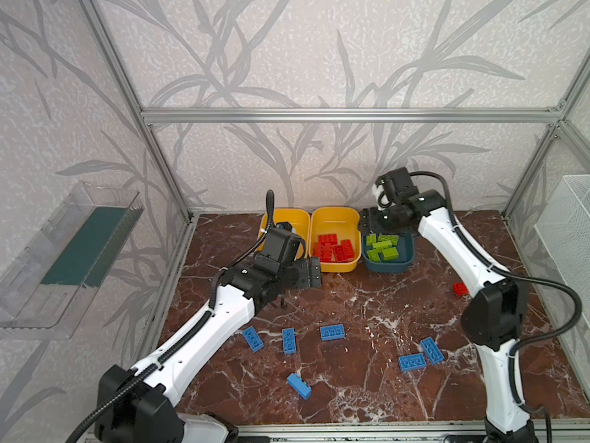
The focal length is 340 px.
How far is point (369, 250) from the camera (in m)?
1.108
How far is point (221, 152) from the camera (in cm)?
107.8
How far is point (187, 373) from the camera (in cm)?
44.8
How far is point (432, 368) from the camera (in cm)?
87.7
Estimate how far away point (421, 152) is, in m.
1.080
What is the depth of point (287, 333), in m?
0.912
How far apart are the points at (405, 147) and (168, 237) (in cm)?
85.3
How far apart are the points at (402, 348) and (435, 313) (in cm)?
15.3
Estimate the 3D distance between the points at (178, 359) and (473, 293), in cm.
46.9
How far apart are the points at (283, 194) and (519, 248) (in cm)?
85.8
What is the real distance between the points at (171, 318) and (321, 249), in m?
0.489
